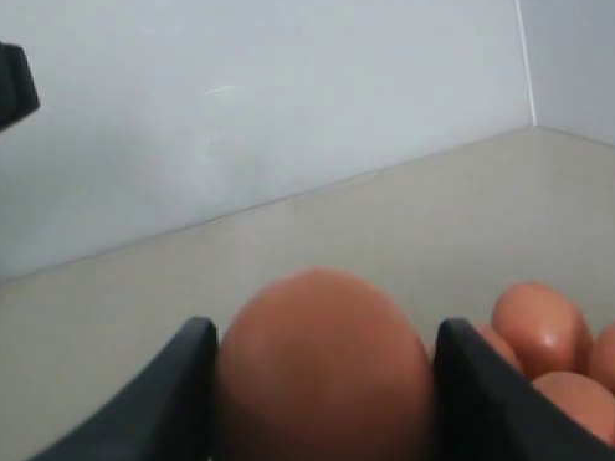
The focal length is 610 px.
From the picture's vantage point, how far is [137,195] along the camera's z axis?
0.718 m

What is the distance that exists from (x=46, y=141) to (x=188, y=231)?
0.182 m

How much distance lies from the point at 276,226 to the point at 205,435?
1.854 feet

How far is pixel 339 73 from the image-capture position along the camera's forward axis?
70.4 centimetres

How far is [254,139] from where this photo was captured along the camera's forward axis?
0.716 meters

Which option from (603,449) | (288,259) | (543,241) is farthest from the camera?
(288,259)

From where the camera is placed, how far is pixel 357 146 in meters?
0.740

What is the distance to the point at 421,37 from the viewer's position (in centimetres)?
70.5

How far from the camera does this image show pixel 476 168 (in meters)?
0.691

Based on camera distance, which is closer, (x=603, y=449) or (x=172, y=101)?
(x=603, y=449)

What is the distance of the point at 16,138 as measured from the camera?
67.3 cm

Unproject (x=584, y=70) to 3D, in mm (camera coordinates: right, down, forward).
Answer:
(293, -169, 633)

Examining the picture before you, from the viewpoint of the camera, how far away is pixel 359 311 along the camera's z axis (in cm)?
10.3

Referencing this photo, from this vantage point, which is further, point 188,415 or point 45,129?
point 45,129

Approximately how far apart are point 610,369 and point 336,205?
467 millimetres

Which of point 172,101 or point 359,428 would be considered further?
point 172,101

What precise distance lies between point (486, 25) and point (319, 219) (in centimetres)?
31.0

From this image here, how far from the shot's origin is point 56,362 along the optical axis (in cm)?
50.2

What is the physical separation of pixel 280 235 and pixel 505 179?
0.797 ft

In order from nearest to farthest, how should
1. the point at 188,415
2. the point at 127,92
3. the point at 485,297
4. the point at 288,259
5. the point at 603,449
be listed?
the point at 603,449 < the point at 188,415 < the point at 485,297 < the point at 288,259 < the point at 127,92

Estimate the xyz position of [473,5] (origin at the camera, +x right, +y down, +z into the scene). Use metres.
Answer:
(0.195, -0.264, 0.702)

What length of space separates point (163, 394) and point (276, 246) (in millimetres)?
527

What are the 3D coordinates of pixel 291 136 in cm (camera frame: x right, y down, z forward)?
(-1.9, -11.2, 72.2)
